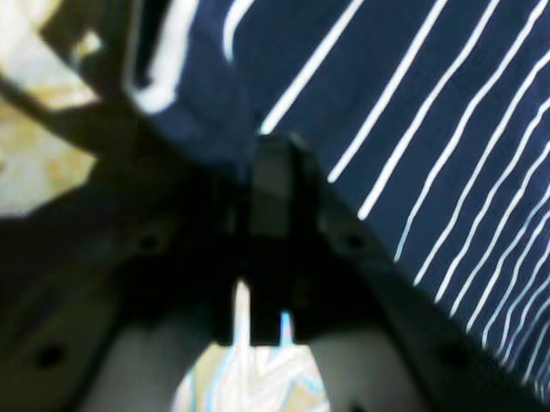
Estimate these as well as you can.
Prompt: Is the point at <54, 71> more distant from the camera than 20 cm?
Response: No

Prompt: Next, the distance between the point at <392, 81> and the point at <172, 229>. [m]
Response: 0.093

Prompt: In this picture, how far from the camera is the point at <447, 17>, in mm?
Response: 160

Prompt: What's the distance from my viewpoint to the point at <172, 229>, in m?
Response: 0.090

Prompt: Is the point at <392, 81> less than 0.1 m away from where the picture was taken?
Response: No

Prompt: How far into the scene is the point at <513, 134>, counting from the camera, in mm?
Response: 222

